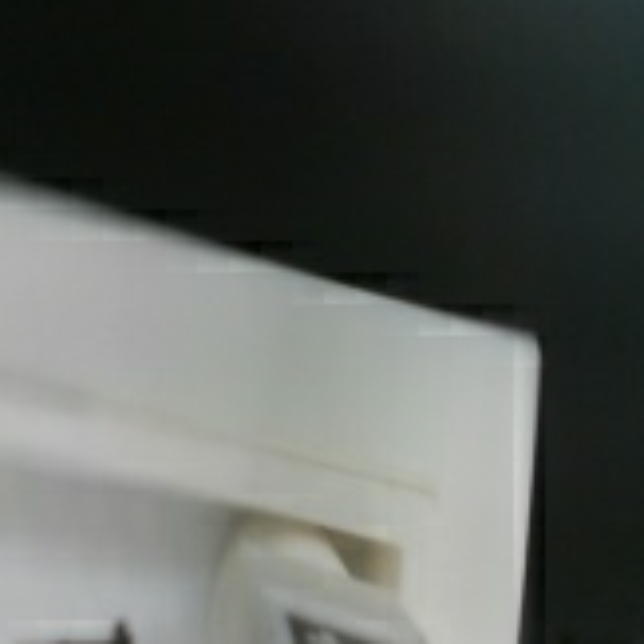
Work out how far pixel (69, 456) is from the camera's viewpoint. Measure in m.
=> It's roughly 0.116 m from the lens.
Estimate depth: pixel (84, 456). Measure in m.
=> Looks like 0.117 m.
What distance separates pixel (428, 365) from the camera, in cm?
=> 12.9 cm from the camera.
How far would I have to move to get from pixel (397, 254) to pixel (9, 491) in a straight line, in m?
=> 0.096 m
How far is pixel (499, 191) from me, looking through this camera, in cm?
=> Pixel (499, 191) sits about 16.2 cm away.
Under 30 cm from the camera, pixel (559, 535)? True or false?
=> True
